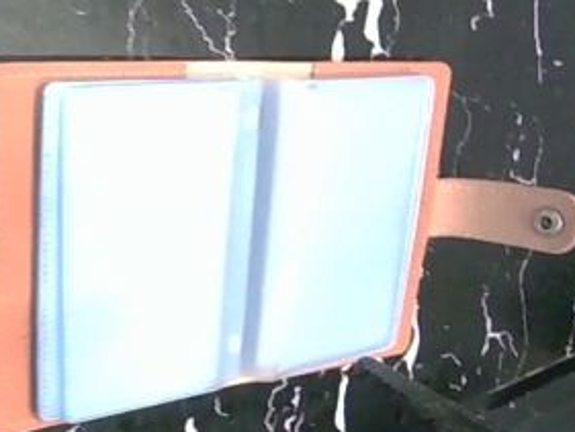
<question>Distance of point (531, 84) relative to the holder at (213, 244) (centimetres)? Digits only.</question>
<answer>14.6</answer>
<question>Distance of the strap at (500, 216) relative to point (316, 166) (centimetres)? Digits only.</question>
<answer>7.9</answer>
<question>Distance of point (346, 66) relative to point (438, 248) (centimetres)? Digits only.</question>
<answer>8.7</answer>
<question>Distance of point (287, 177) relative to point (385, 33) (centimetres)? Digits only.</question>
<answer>5.9</answer>
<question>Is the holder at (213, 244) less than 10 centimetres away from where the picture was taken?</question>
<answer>No</answer>
